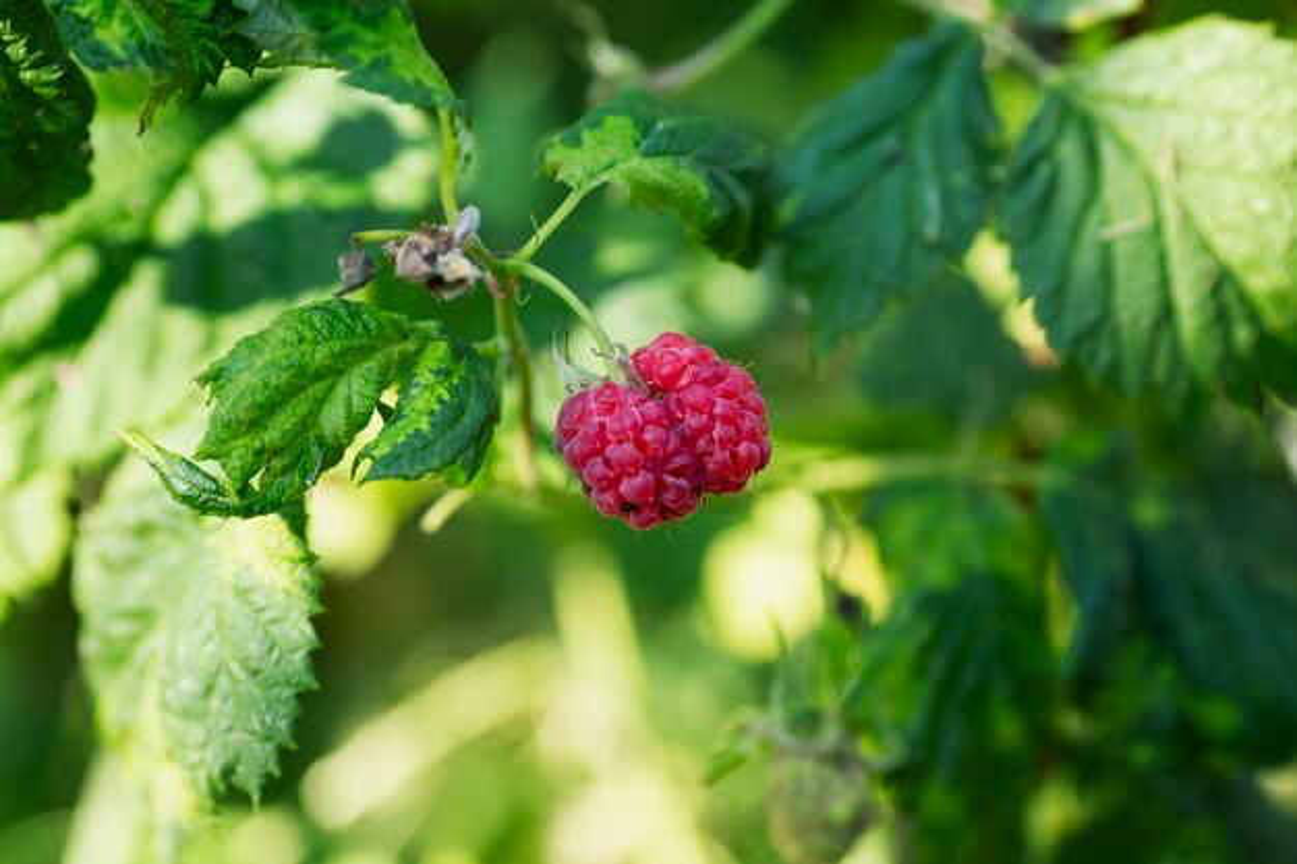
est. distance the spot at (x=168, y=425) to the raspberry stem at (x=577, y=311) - 3 inches
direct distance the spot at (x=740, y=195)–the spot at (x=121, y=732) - 3 inches
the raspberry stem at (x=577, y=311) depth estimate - 8 inches
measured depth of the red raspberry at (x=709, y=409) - 8 inches
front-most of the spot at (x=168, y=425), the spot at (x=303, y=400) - the spot at (x=303, y=400)
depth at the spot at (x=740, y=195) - 9 inches
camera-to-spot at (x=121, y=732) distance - 10 inches
